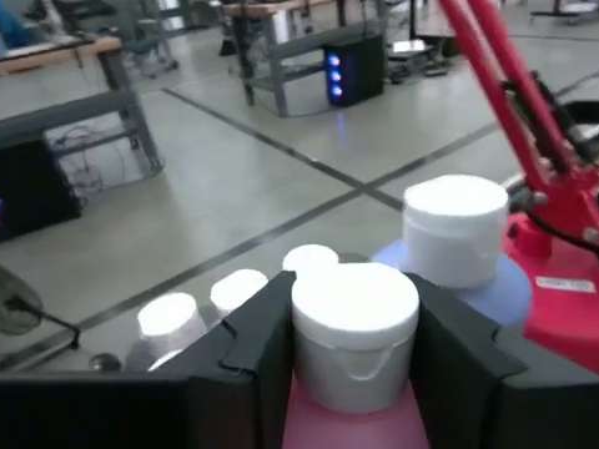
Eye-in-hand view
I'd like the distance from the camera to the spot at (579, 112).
0.47 m
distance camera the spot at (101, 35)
2.44 m
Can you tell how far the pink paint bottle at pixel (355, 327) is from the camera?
0.08 m
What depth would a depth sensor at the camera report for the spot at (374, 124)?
2.93 m
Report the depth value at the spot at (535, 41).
4.09 m
